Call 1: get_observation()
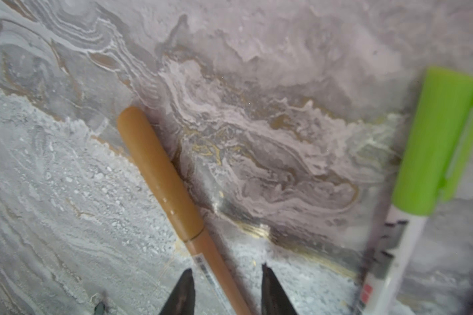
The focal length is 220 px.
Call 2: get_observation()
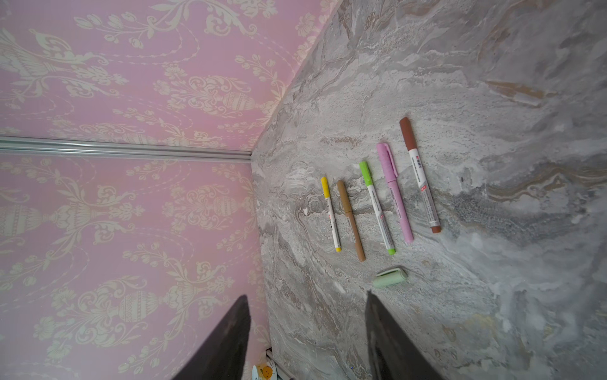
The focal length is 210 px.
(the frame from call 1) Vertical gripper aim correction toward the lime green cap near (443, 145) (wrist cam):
up
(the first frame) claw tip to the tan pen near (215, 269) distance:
1.2 centimeters
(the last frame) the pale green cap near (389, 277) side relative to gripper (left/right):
right
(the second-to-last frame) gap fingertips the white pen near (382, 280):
5.9 centimeters
